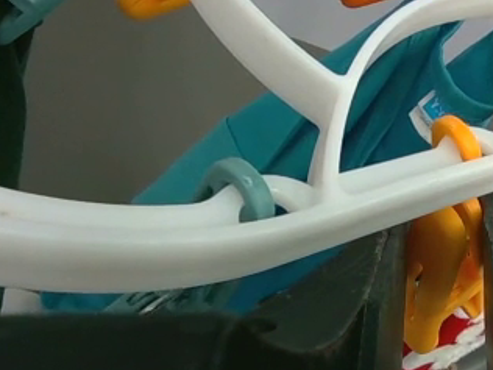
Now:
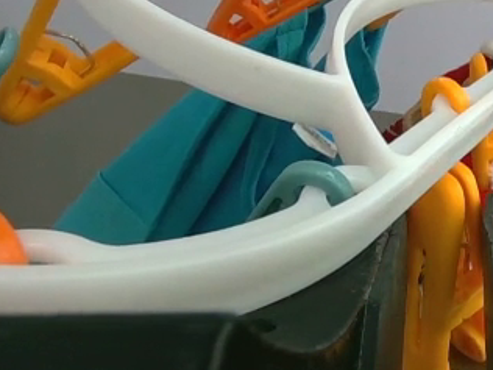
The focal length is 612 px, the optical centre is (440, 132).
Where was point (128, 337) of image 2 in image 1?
on the gripper
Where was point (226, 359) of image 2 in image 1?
on the gripper
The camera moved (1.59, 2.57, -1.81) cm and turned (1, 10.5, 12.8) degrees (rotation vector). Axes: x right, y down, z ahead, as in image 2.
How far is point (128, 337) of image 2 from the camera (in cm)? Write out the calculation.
In image 1: it moves with the camera, so can't triangulate
Depth by eye ≈ 3.4 cm
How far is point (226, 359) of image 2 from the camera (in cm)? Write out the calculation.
In image 1: it moves with the camera, so can't triangulate
Depth by eye ≈ 3.4 cm
